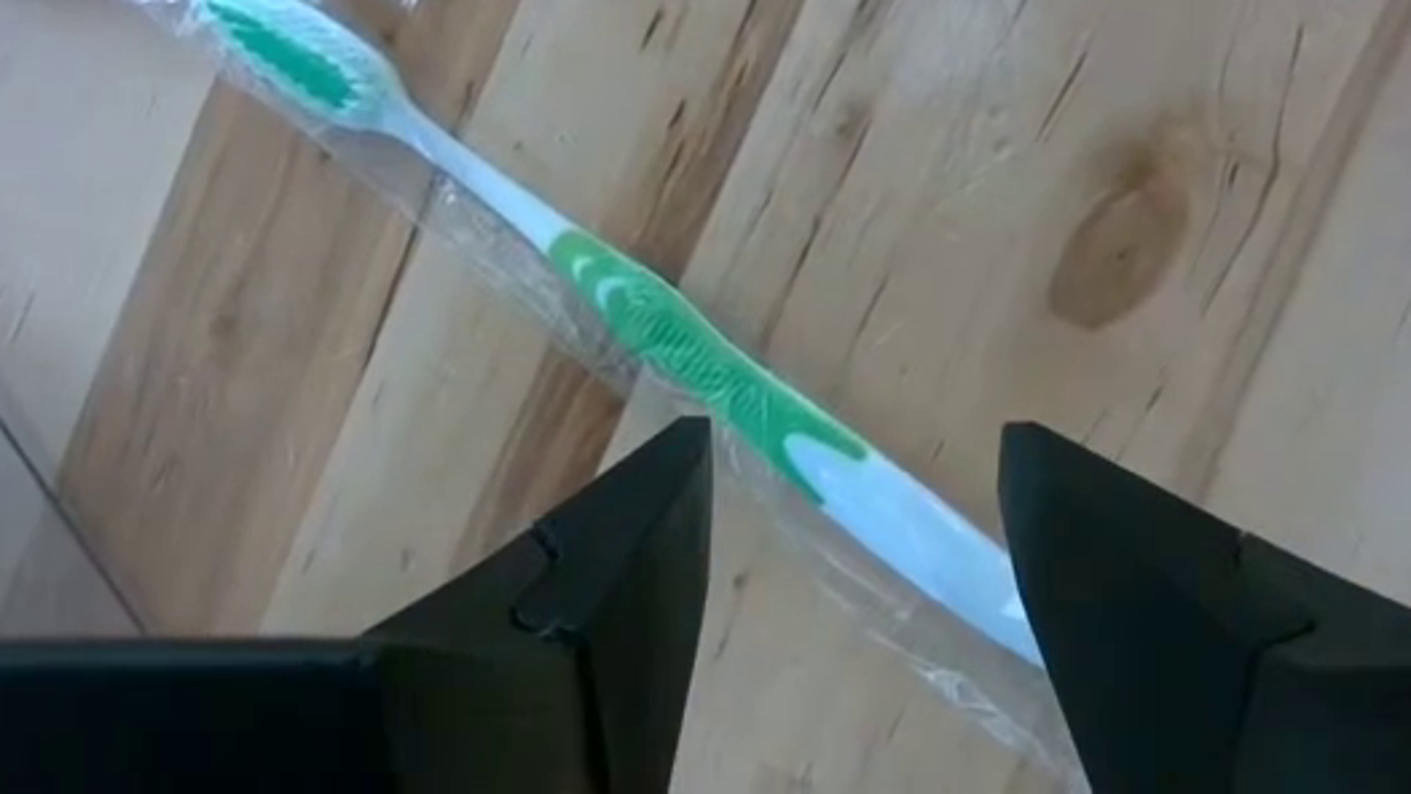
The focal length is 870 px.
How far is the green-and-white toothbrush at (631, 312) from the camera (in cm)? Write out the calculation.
Real size: about 1.3 cm
Edge pixels: (613, 337), (659, 277)
Size in the image = sqrt((659 - 613)^2 + (337 - 277)^2) = 76 px
Distance from the camera = focal length * real size / size in the image = 870 * 1.3 / 76 = 14.9 cm
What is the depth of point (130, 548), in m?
0.154
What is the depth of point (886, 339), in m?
0.150
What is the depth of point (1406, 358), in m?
0.148
